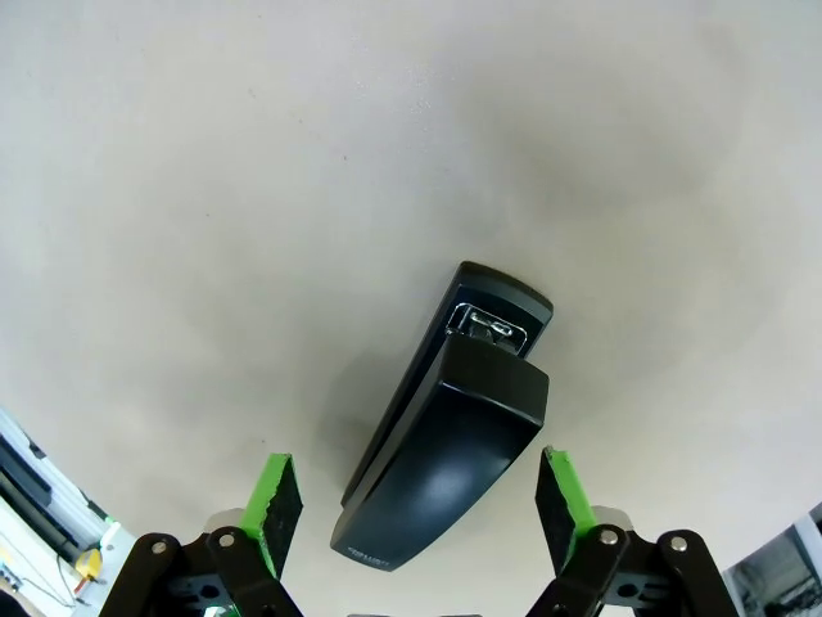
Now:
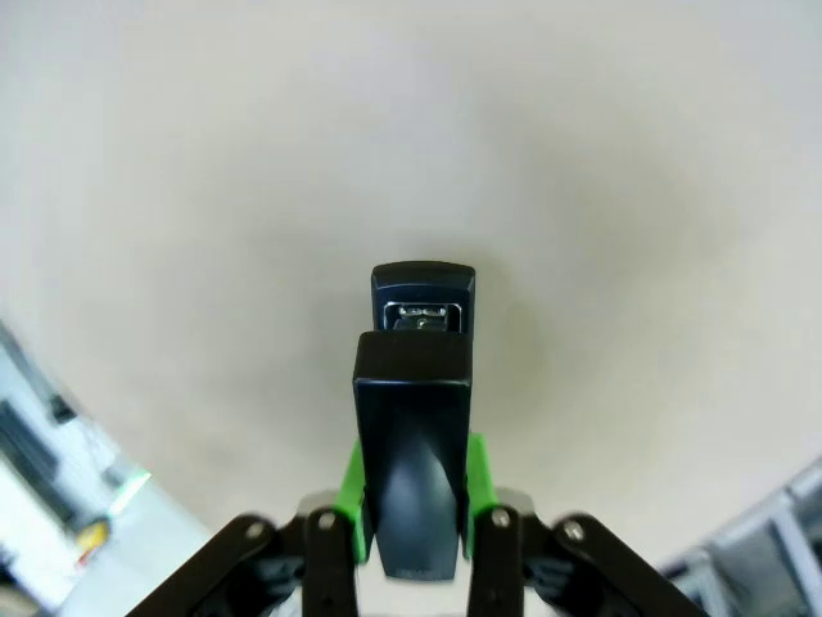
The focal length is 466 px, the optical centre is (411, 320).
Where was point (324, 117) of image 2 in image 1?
[252, 126]
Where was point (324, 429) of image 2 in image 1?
hidden
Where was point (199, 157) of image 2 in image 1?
[121, 184]
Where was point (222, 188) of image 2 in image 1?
[148, 219]
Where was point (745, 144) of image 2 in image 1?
[784, 134]
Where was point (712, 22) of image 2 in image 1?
out of view
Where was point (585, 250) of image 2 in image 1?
[590, 275]
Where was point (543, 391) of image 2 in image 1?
[542, 440]
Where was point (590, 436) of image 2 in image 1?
[598, 484]
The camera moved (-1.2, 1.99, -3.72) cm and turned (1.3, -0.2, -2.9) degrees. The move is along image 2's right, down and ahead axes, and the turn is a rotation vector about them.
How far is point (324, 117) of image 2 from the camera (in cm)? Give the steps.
Match in image 1: (252, 126)
Lens distortion: too large to triangulate
Depth ≈ 17.3 cm
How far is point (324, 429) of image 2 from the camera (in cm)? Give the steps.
Match in image 1: hidden, so can't triangulate
Depth ≈ 24.0 cm
